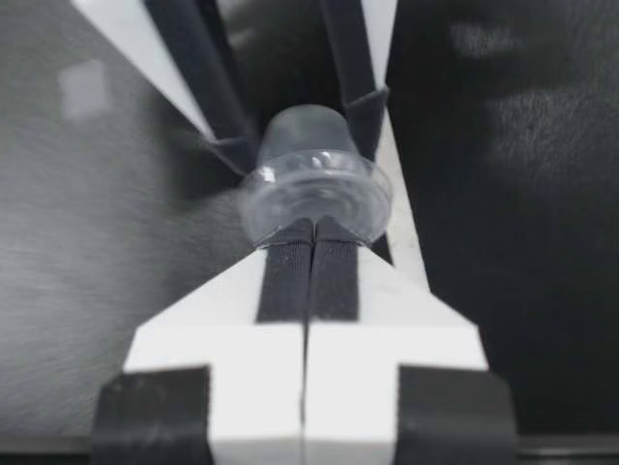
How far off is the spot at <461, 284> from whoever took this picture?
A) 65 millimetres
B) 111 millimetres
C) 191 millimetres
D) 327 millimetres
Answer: C
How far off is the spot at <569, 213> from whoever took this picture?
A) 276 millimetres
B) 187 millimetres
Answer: B
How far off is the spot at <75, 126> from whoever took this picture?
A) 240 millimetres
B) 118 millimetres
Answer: A
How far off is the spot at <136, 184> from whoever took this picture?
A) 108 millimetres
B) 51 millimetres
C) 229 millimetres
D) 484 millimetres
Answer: C
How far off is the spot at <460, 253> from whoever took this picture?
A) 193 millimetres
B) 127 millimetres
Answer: A
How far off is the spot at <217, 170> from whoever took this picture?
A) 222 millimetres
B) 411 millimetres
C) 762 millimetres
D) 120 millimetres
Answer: A
